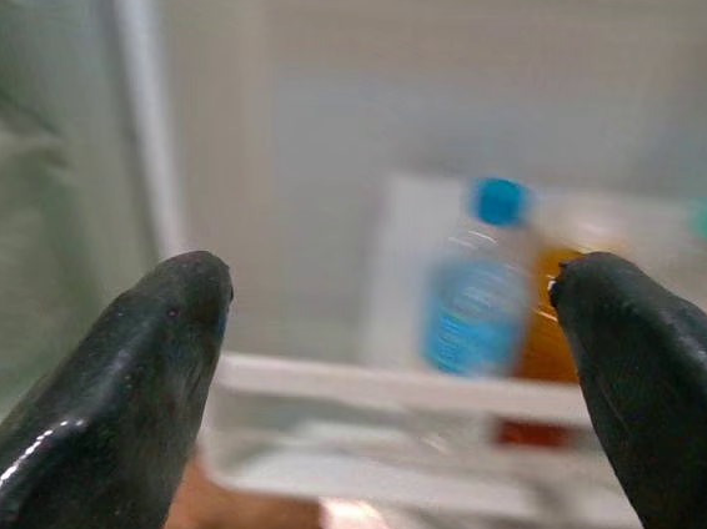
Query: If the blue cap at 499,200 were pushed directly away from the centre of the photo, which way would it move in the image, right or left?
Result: right
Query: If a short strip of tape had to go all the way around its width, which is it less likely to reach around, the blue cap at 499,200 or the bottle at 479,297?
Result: the bottle
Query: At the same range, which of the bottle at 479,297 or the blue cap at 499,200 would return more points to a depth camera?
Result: the bottle
